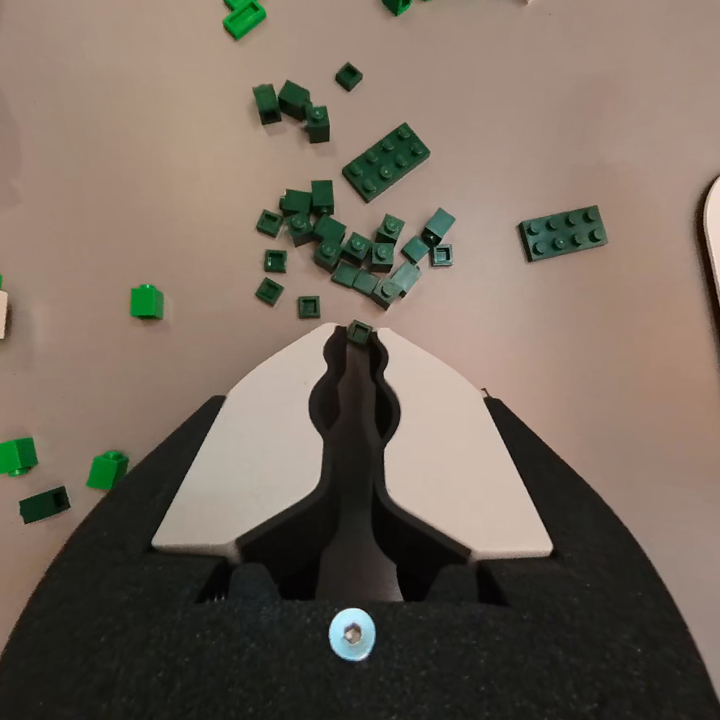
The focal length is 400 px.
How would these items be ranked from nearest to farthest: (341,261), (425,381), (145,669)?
(145,669)
(425,381)
(341,261)

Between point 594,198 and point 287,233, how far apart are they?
0.12m

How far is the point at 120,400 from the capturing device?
0.459 ft

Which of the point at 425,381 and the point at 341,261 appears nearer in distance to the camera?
the point at 425,381

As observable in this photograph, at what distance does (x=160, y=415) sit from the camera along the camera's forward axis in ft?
0.46

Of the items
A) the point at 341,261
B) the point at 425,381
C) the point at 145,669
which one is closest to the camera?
the point at 145,669

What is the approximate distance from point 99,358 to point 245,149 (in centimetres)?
9.5

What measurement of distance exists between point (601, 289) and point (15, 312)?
0.22 m

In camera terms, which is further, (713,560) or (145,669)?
(713,560)

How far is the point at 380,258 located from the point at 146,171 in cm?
9.4

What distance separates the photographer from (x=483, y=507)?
0.228 feet

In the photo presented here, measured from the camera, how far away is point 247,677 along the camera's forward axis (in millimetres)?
45

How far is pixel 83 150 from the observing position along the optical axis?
14.7 centimetres

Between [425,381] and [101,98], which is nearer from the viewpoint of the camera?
[425,381]

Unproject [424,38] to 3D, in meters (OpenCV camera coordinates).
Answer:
(0.026, -0.131, 0.162)

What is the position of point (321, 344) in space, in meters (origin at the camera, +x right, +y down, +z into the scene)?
(-0.011, -0.004, 0.114)

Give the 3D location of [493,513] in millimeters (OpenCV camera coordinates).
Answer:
(23, 27, 69)

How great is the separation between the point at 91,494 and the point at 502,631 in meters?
0.14

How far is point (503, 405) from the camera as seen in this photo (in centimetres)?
9.3

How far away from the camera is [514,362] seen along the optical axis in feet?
0.50

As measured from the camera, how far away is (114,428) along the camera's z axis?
139 millimetres

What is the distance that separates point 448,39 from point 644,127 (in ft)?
0.29

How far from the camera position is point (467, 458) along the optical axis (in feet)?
0.26
